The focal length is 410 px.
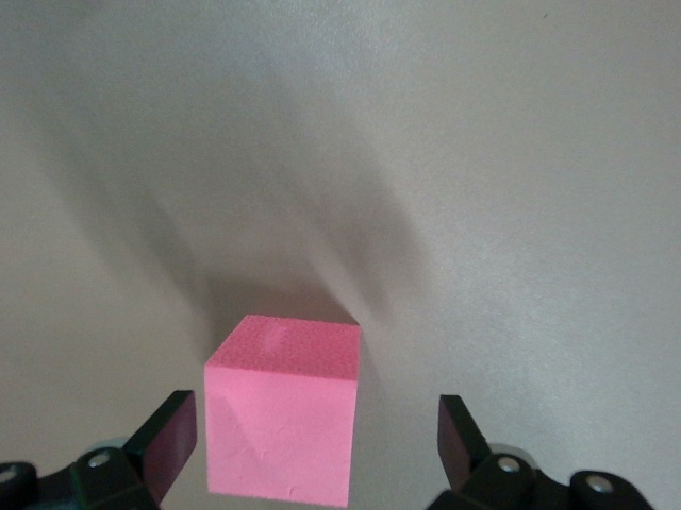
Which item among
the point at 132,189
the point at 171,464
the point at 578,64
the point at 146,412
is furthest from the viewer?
the point at 146,412

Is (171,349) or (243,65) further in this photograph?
(171,349)

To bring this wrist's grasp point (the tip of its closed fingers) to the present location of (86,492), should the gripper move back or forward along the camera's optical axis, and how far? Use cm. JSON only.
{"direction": "back", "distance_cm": 7.4}

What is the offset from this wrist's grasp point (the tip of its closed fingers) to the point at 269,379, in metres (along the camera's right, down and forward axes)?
(-0.018, -0.016, -0.006)

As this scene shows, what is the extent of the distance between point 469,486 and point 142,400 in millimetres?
201

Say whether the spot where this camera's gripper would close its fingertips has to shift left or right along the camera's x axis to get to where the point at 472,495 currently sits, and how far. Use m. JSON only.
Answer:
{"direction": "right", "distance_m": 0.038}

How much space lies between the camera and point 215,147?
19.9 centimetres

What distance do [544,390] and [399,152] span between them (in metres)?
0.144

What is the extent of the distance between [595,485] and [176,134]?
208 millimetres

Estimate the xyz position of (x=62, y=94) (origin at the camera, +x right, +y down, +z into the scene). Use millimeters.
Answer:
(-137, -81, 199)

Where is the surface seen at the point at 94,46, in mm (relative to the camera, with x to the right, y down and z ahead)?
(-118, -101, 193)

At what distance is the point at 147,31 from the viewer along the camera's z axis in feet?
0.622

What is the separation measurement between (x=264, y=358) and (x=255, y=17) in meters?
0.151

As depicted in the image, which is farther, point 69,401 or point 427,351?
point 69,401

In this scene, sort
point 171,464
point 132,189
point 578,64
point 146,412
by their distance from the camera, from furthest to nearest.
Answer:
point 146,412
point 132,189
point 578,64
point 171,464

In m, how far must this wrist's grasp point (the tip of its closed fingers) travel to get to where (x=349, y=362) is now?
0.024

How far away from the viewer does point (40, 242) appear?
0.216 m

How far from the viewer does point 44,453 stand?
24.5cm

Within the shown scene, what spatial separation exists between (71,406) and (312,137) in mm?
206

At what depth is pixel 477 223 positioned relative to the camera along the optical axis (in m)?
0.198

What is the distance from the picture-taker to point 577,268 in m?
0.199

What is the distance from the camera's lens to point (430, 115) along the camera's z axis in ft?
0.619

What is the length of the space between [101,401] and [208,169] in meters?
0.148

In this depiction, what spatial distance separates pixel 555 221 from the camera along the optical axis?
0.195 m

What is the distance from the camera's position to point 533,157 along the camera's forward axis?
189 millimetres

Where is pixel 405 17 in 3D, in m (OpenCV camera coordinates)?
(0.027, -0.107, 0.181)

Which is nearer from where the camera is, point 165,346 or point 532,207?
point 532,207
